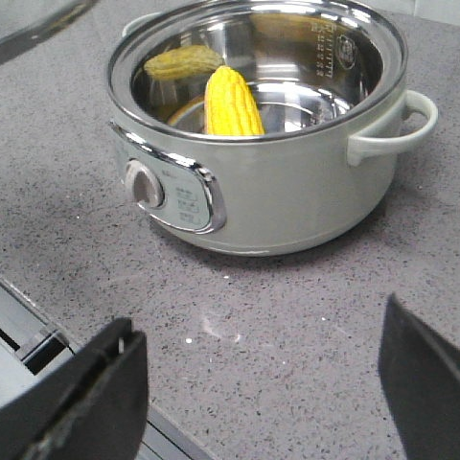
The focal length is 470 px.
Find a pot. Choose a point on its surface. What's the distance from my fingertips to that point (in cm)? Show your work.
Where the fingertips would meet: pixel (262, 348), depth: about 11.7 cm
Pot: pixel (274, 191), depth: about 32.7 cm
Ahead = object depth - fingertip depth = 32.7 - 11.7 = 21.0 cm
Right of the fingertips: about 1.3 cm
Down from the fingertips: about -5.1 cm
Distance = sqrt(ahead^2 + right^2 + down^2) = sqrt(21.0^2 + 1.3^2 + (-5.1)^2) = 21.6 cm
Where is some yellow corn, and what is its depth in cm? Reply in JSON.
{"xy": [229, 103], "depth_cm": 40.7}
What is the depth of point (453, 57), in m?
0.611
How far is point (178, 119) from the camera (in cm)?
46.2
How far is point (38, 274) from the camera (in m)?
0.414
